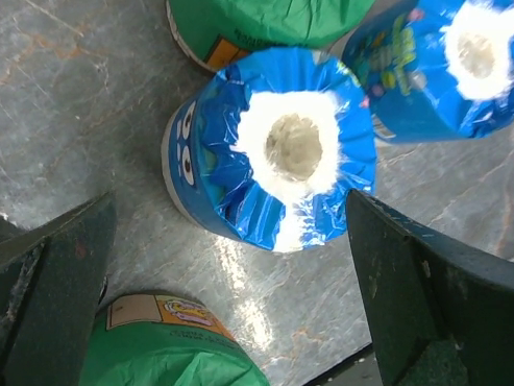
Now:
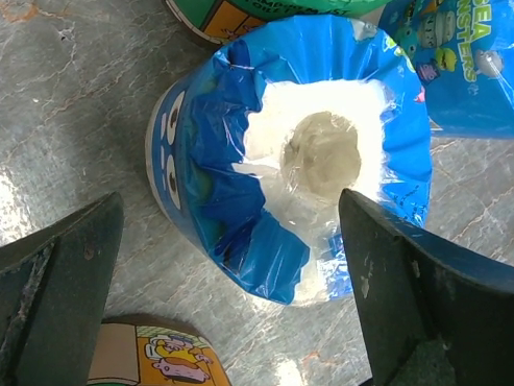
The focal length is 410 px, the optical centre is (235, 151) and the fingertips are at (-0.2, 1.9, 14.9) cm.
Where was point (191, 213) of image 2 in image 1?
[201, 182]
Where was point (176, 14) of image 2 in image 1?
[185, 51]
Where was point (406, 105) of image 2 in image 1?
[353, 109]
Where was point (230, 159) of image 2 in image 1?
[228, 142]
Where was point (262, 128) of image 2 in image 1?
[250, 123]
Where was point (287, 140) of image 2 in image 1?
[268, 132]
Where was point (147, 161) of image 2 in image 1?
[163, 162]
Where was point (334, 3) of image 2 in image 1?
[296, 39]
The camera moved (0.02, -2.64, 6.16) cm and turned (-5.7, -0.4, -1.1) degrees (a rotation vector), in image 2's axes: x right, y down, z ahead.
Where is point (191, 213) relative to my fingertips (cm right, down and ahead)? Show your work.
Same point in image 1: (201, 182)
Lens distortion: small
With the camera's turn undone = (201, 182) rotated by (5.7, 0.4, 1.1) degrees = (204, 141)
Disparity in y = 141 − 213 = -72 px
Pixels from centre = 141 − 151 = -10 px
Depth = (focal length × move down − pixels from centre × move ahead) ÷ disparity = (410 × (-2.64) − (-10) × 6.16) ÷ (-72) = (-1082.4 − (-61.6)) ÷ (-72) = -1020.8 ÷ (-72) = 14.2 cm
Right of the camera = (x − centre x) × depth ÷ focal length = (191 − 235) × 14.2 ÷ 410 = -1.5 cm
Down from the camera = (y − centre y) × depth ÷ focal length = (213 − 151) × 14.2 ÷ 410 = 2.1 cm
Offset = (right, down, depth) − fingertips = (-1.5, 2.1, 14.2) − (-0.2, 1.9, 14.9) = (-1.3, 0.2, -0.7) cm
Between the fingers? yes
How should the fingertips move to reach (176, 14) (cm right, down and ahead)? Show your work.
Same point in image 1: (185, 51)
Lens distortion: small
With the camera's turn undone = (185, 51) rotated by (5.7, 0.4, 1.1) degrees = (189, 6)
Disparity in x = 189 − 176 = 13 px
Pixels from centre = 189 − 235 = -46 px
Depth = (focal length × move right − pixels from centre × move ahead) ÷ disparity = (410 × 0.02 − (-46) × 6.16) ÷ 13 = (8.2 − (-283.36)) ÷ 13 = 291.56 ÷ 13 = 22.4 cm
Right of the camera = (x − centre x) × depth ÷ focal length = (176 − 235) × 22.4 ÷ 410 = -3.2 cm
Down from the camera = (y − centre y) × depth ÷ focal length = (14 − 151) × 22.4 ÷ 410 = -7.5 cm
Offset = (right, down, depth) − fingertips = (-3.2, -7.5, 22.4) − (-0.2, 1.9, 14.9) = (-3.0, -9.4, 7.5) cm
Between the fingers? no
